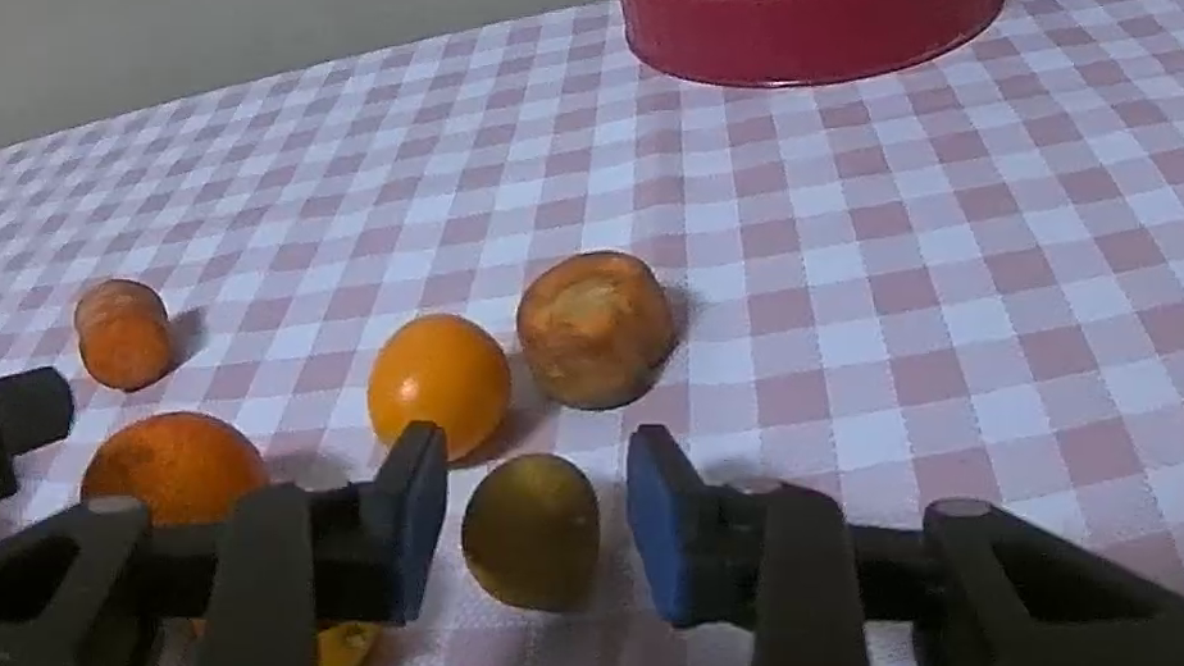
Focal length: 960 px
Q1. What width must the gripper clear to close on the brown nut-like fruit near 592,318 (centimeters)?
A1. 3.4 centimeters

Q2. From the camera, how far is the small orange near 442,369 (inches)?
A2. 7.6 inches

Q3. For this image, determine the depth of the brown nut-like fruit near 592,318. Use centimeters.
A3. 20.0 centimeters

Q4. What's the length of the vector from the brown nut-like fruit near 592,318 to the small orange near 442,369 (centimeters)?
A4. 3.3 centimeters

